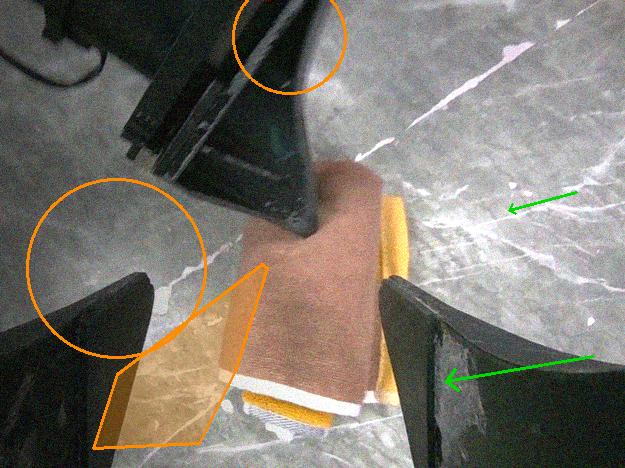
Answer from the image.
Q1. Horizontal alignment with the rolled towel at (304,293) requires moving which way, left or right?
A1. Right.

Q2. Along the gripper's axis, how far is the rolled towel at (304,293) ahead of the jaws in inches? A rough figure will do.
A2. 1 in.

